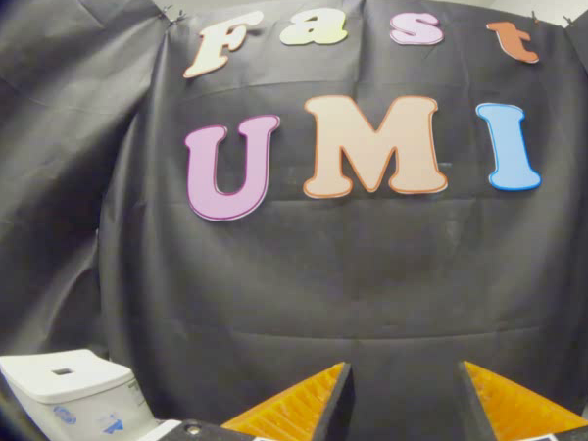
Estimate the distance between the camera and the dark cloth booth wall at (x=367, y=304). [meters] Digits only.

0.628

